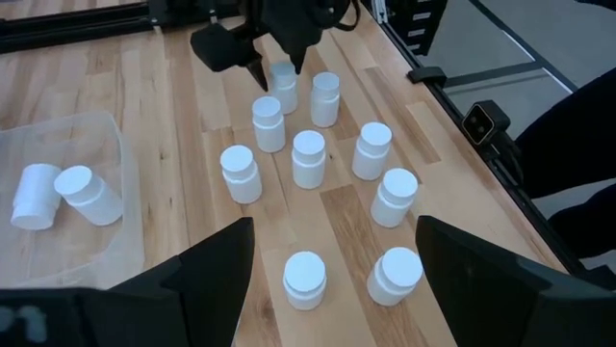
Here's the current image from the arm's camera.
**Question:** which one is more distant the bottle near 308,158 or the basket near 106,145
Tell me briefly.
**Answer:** It's the basket.

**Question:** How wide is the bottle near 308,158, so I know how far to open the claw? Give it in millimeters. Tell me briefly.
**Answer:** Somewhere near 38mm.

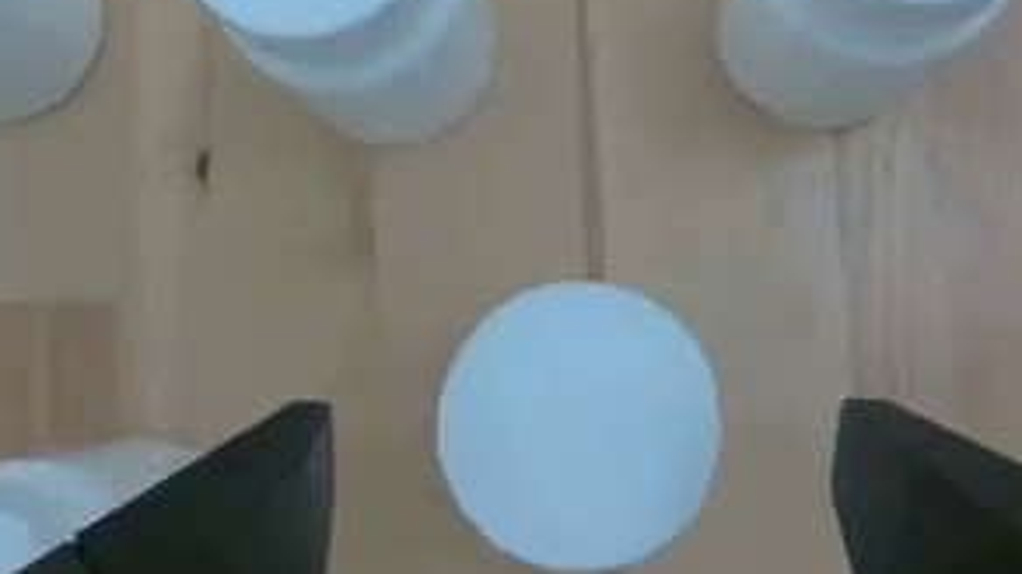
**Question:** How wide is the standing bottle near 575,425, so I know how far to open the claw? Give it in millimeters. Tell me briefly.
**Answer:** Somewhere near 35mm.

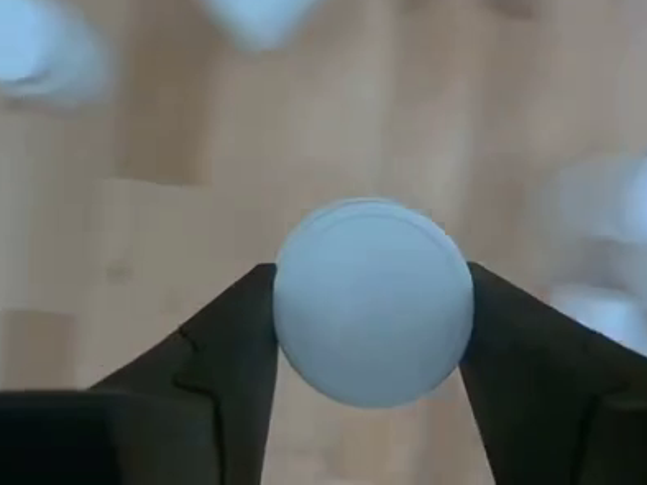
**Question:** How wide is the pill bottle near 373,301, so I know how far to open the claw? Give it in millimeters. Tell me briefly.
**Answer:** Somewhere near 34mm.

